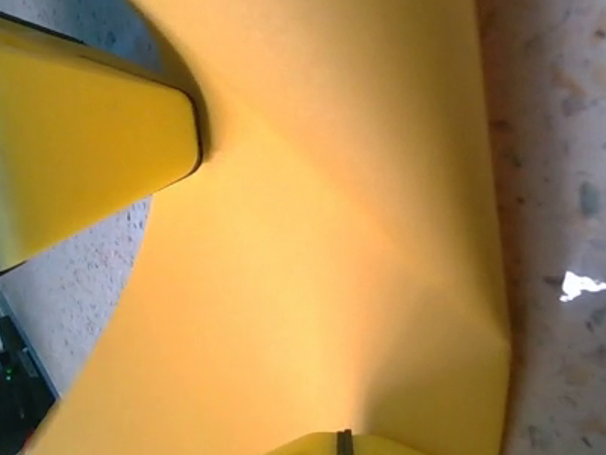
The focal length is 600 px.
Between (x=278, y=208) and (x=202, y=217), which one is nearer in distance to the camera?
(x=278, y=208)

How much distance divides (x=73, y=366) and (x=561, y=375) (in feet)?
0.986

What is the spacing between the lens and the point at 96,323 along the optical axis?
242mm

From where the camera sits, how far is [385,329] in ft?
0.269

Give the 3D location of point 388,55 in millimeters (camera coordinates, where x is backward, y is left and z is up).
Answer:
(-61, -9, 18)

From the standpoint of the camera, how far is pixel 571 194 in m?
0.054

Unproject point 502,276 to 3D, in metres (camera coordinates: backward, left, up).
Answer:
(-0.063, -0.022, -0.005)

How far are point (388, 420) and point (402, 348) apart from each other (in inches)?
0.55

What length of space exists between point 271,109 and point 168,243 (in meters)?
0.067

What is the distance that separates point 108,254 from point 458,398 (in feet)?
0.497

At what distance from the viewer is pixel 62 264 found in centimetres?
26.9

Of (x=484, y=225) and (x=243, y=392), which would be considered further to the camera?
(x=243, y=392)

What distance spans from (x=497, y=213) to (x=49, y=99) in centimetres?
7.0

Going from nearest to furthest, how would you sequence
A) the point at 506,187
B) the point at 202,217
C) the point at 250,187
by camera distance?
1. the point at 506,187
2. the point at 250,187
3. the point at 202,217

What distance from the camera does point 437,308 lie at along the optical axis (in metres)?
0.072

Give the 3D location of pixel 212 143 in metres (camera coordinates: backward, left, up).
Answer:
(-0.113, 0.017, 0.016)

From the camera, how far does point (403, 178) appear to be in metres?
0.065

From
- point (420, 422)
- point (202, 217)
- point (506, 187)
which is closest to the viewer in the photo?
point (506, 187)

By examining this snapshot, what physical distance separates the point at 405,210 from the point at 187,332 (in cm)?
9.5

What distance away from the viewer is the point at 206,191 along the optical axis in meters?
0.120

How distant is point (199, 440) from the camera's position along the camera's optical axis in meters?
0.158

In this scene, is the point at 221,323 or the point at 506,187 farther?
the point at 221,323

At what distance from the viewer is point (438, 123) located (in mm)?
61
